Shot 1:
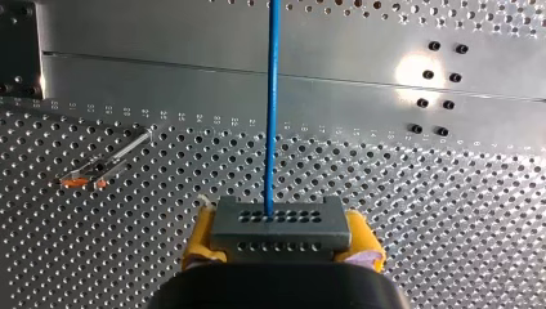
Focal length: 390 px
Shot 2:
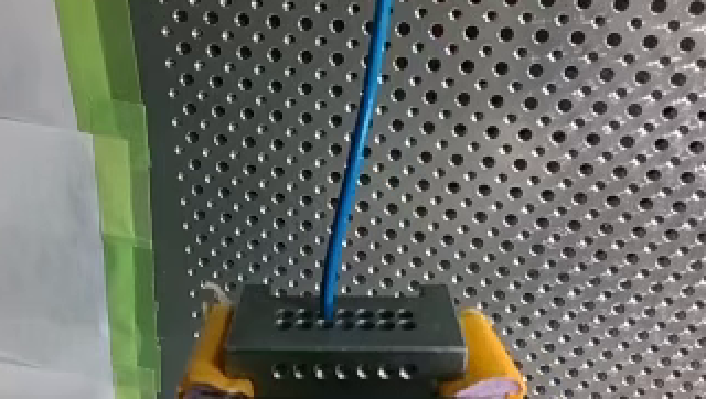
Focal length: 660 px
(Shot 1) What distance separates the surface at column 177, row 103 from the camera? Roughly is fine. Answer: Approximately 432 millimetres.
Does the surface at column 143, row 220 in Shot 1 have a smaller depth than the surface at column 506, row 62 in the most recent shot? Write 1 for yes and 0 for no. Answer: 0
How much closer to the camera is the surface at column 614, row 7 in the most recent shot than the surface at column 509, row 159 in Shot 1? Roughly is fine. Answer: 69 millimetres.
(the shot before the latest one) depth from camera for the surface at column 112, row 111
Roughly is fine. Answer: Approximately 434 millimetres.
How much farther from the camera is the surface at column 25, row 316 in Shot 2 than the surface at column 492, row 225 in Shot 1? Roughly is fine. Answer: 84 millimetres.
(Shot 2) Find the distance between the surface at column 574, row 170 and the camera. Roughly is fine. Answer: Approximately 426 millimetres.
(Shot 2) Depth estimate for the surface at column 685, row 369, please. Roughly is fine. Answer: Approximately 476 millimetres.
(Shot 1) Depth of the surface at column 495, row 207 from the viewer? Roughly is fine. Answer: Approximately 474 millimetres.
